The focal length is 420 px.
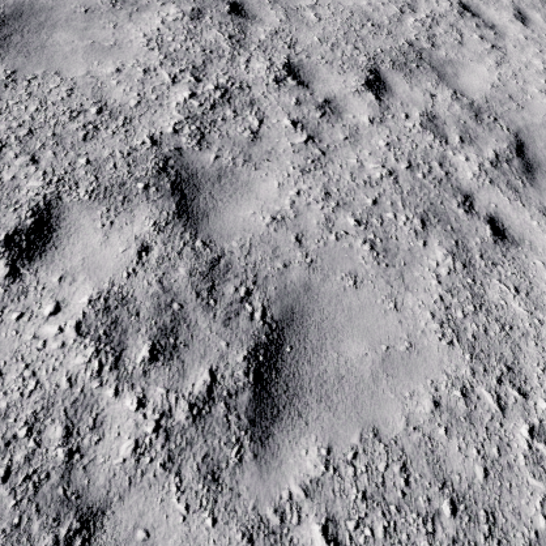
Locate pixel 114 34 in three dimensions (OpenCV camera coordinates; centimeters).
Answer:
(-168, -255, 432)

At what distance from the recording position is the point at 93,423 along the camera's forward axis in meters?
2.53

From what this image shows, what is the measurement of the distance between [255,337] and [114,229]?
1.34 m

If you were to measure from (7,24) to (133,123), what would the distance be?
1.77m

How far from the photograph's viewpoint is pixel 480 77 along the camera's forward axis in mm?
5520

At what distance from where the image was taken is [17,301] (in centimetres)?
277

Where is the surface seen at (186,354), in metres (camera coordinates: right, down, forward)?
(-0.57, 0.53, 2.83)

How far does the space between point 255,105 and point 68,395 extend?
315cm

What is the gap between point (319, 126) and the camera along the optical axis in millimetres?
4303

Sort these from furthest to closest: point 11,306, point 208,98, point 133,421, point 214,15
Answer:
1. point 214,15
2. point 208,98
3. point 11,306
4. point 133,421

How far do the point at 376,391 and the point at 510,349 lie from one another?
51.0 inches

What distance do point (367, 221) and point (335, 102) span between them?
65.4 inches

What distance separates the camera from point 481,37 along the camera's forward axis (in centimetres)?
615

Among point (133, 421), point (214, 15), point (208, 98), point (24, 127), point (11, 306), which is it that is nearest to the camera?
point (133, 421)

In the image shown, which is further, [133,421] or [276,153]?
[276,153]

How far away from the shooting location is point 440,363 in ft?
10.5

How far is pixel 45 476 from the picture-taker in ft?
7.76

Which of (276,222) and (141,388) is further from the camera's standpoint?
(276,222)

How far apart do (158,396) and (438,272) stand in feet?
8.21

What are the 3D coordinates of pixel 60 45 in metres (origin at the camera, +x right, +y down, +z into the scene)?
(-2.10, -2.27, 4.06)

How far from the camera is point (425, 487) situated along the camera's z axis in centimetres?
274

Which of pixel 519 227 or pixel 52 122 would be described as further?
pixel 519 227

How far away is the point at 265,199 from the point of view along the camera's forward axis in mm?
3643
